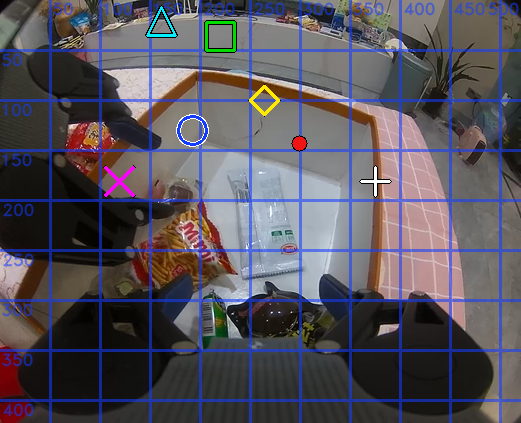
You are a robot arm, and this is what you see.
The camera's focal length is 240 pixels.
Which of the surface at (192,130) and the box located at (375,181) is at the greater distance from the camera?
surface at (192,130)

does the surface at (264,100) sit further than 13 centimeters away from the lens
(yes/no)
yes

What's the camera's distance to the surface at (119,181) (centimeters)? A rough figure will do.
19

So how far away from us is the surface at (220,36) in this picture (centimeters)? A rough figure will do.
128

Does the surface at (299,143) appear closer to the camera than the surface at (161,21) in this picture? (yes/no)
yes

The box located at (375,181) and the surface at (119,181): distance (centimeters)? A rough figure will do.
22

